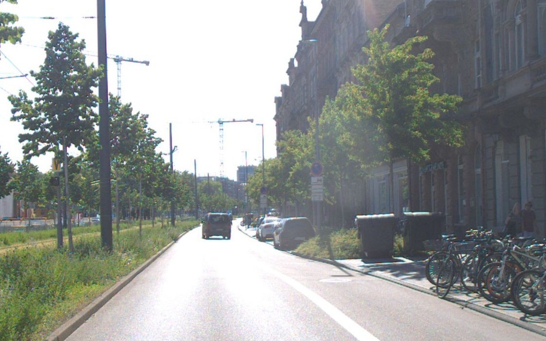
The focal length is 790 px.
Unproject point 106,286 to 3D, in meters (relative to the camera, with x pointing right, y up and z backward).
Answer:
(-3.35, -2.22, -15.63)

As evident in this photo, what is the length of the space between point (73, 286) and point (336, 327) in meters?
5.14

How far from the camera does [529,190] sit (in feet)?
94.8

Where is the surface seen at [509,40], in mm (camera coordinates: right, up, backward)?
(7824, 4097, -27061)

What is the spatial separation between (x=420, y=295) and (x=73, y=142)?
8.52 m

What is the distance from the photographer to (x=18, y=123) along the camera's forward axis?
60.8 feet

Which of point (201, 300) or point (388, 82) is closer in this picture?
point (201, 300)

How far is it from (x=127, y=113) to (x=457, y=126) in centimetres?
1171

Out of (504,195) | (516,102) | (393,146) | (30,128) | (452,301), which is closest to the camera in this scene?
(452,301)

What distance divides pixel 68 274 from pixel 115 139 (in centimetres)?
1503

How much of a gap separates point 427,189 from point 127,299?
28759 millimetres

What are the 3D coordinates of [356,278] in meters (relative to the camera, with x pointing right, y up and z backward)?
(2.05, -2.54, -19.39)

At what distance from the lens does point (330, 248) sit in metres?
28.6

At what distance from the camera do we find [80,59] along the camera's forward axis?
739 inches

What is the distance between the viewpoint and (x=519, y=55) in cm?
2630

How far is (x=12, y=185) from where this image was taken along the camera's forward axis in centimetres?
4745

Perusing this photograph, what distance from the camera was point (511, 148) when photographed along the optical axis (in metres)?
31.0

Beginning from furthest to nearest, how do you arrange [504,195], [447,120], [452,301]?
[447,120] > [504,195] > [452,301]

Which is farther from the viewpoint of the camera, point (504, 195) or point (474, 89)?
point (474, 89)

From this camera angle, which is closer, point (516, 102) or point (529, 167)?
point (516, 102)

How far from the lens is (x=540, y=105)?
979 inches

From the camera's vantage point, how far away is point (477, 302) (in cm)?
1361

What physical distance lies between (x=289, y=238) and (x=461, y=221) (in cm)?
791
